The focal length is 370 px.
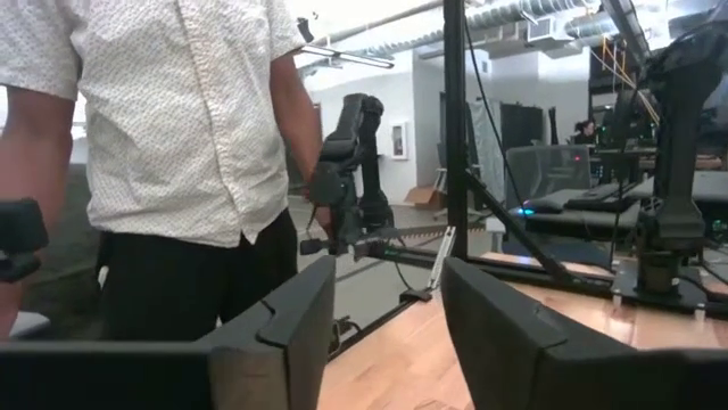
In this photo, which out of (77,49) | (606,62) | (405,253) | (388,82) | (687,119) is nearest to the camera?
(77,49)

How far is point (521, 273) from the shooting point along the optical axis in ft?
2.55

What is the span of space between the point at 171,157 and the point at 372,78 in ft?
16.15

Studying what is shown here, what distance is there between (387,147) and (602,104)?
104.00 inches

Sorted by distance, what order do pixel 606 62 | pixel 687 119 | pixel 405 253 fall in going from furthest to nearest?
pixel 606 62 > pixel 405 253 > pixel 687 119

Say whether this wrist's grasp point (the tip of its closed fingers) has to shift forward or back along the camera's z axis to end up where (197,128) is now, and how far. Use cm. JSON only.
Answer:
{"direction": "forward", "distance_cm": 41.7}

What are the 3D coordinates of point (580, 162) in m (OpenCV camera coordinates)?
(1.358, -0.283, 2.272)

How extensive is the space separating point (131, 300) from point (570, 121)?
4.90m

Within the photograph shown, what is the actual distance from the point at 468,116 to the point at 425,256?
0.35 m

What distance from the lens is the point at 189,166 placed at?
20.74 inches

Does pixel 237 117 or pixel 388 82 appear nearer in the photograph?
pixel 237 117

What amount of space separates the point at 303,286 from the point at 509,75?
16.610 ft

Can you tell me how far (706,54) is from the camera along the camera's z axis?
19.77 inches

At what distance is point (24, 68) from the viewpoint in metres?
0.44

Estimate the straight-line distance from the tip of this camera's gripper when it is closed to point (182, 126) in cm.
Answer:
49.8

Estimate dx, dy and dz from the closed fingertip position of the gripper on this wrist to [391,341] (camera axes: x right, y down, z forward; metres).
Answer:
(0.038, 0.186, 0.463)

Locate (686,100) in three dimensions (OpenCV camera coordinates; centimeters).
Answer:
(49.1, -16.2, 55.4)

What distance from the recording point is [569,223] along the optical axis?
40.38 inches

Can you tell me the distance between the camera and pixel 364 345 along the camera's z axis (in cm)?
56.5

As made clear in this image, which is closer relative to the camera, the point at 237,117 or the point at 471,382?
the point at 471,382

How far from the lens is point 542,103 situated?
4446 mm

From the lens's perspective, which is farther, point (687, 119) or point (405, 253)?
point (405, 253)

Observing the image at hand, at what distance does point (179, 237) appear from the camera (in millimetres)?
537

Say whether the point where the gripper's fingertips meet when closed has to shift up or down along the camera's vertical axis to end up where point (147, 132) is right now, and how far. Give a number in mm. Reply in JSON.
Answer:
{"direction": "up", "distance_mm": 120}

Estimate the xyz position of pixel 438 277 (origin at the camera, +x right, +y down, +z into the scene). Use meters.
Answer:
(0.164, 0.145, 0.780)

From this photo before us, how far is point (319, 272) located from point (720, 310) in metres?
0.77

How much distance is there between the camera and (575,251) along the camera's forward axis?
96.7 cm
